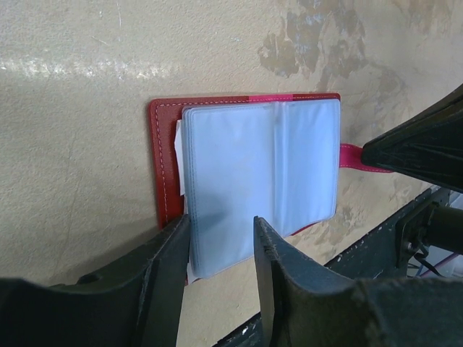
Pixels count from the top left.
- From the fingertips, how far forward (along the gripper axis) is the card holder seen at column 259, row 159? A rough figure will do.
- 4cm
- Lateral shift needed to align the end effector with the card holder seen at column 259, row 159? A rough figure will do.
- right: 2cm
